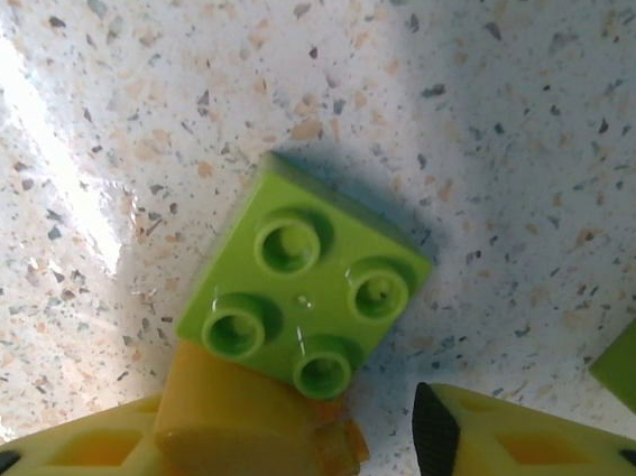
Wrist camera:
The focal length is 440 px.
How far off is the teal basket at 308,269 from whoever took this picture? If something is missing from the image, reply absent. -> absent
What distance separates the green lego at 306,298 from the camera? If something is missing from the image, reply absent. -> ~69 millimeters
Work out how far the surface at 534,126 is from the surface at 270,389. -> ~69 millimeters
